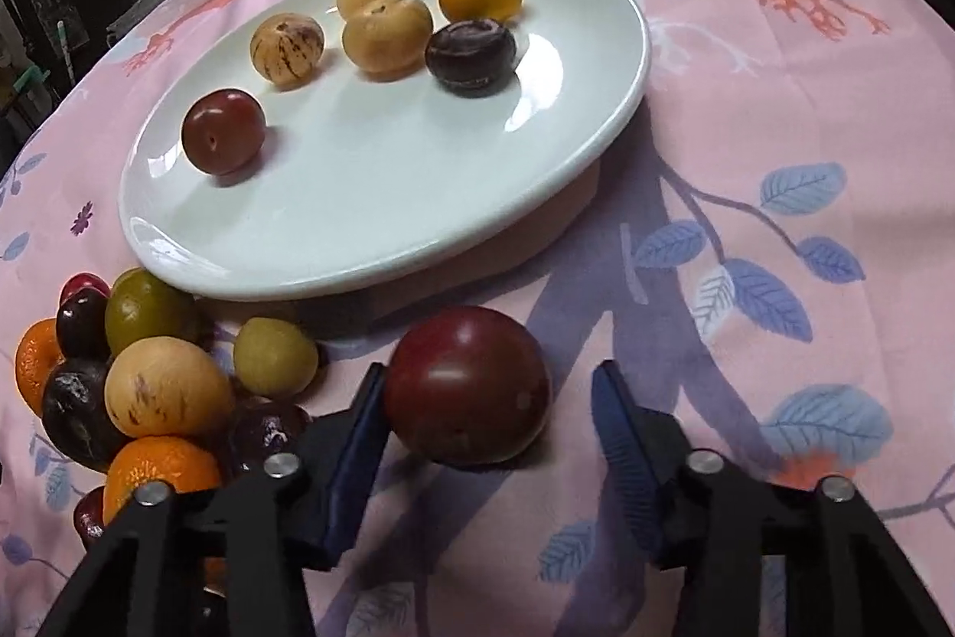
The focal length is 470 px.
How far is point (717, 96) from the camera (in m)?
0.184
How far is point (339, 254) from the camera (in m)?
0.158
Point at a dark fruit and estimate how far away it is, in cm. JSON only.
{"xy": [465, 391], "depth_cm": 10.0}
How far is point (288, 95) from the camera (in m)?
0.229
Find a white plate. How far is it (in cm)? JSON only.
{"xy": [376, 181], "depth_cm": 17.8}
